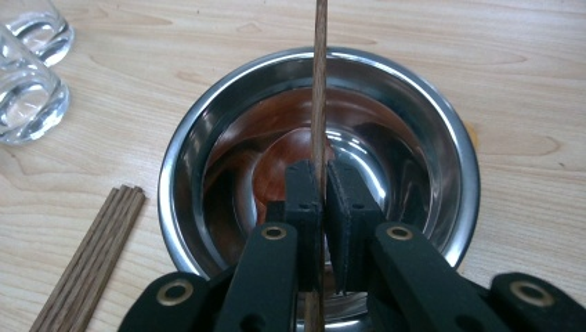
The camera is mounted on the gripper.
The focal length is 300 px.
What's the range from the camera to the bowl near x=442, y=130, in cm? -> 13.1 cm
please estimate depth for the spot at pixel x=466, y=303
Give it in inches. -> 1.9 in
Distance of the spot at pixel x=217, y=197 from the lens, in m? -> 0.155 m
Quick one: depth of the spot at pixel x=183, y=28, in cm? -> 25.7 cm
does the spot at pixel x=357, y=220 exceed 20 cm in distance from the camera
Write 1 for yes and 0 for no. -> 0
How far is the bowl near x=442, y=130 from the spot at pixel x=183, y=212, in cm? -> 11.9 cm
